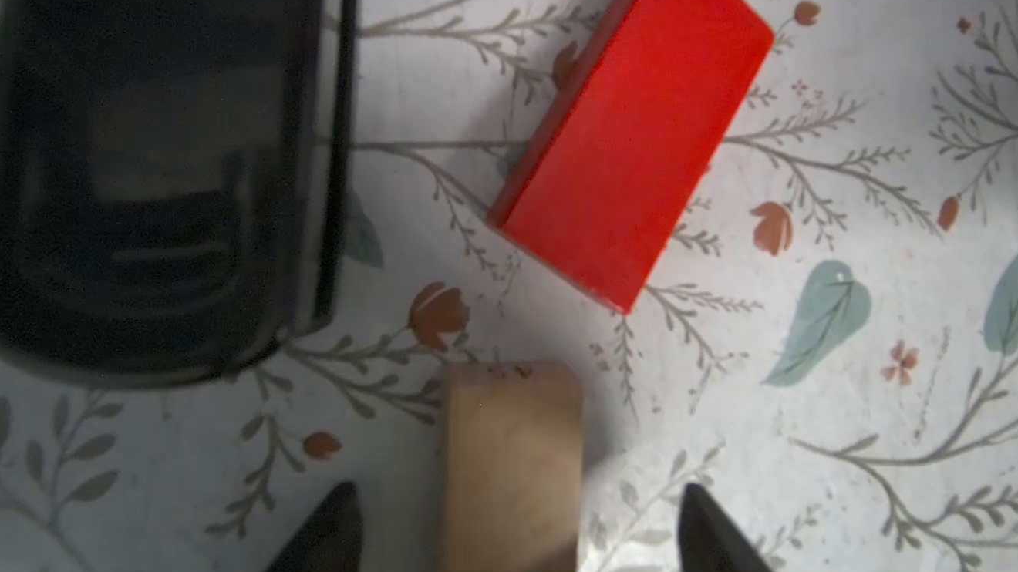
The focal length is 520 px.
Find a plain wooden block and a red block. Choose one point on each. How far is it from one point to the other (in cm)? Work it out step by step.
Plain wooden block: pixel (514, 405), depth ~ 8.9 cm
Red block: pixel (622, 146), depth ~ 9.2 cm
Gap in the image plane ~ 4.6 cm
Depth gap = 9.2 - 8.9 = 0.3 cm
Distance = sqrt(gap in the image plane**2 + depth gap**2) = sqrt(4.6**2 + 0.3**2) = 4.6 cm
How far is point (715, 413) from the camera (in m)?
0.115
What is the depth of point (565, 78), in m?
0.105
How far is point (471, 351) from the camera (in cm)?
10.1
